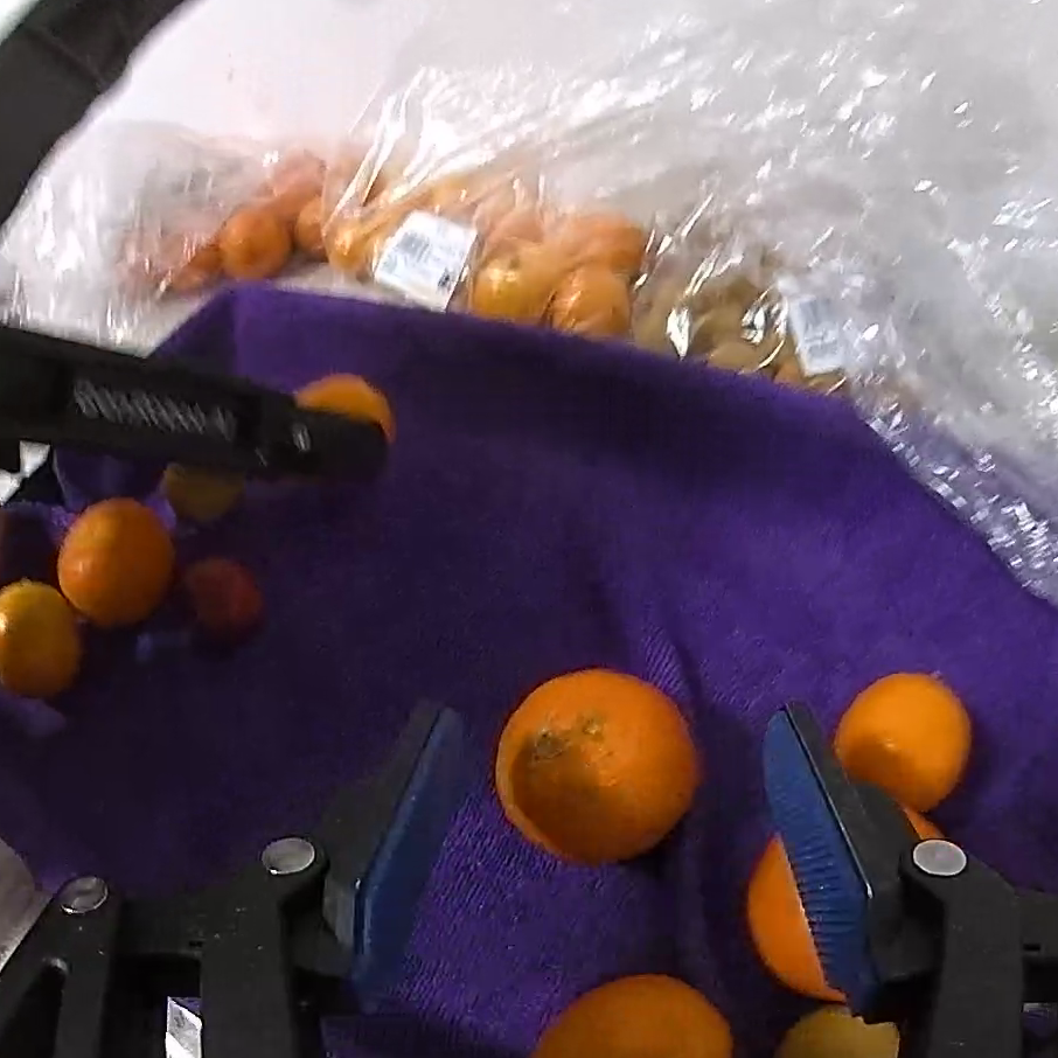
[request] A person facing toward the camera: which side of the round orange @ (116, 558) is the large orange @ (596, 759) on for them, left or right?
[reply] left
[request] Which side edge, right or left, could the round orange @ (116, 558) reach only after the longer sideways trip?
[reply] right
[request] If you swept your eyes up from the bottom edge of the picture, which of the round orange @ (116, 558) or the large orange @ (596, 759) would you come to first?
[reply] the large orange
